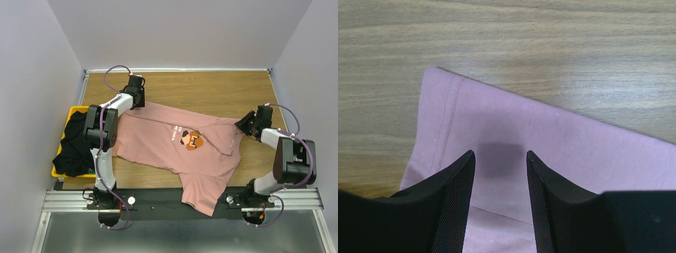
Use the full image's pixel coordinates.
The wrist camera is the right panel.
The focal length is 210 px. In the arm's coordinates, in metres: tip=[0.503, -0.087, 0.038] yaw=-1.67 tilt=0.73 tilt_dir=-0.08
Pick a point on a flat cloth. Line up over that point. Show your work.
Flat cloth: pixel (560, 143)
Where the gripper would land: (500, 149)
Gap right in the picture ≈ 0.047 m
Gap up in the picture ≈ 0.006 m
Picture right, in the arm's axes = (cos(yaw), sin(yaw)) = (cos(-1.67), sin(-1.67)) = (-0.099, -0.995)
Picture up, in the arm's axes = (-sin(yaw), cos(yaw)) = (0.995, -0.099)
Move = gap right · picture right + gap up · picture up = 0.047 · (-0.099, -0.995) + 0.006 · (0.995, -0.099) = (0.001, -0.047) m
New position = tip + move = (0.503, -0.087) + (0.001, -0.047) = (0.504, -0.134) m
Length of the move = √(0.001² + (-0.047)²) = 0.047 m
Lined up already (within 0.02 m)? 0.047 ≥ 0.02, so no
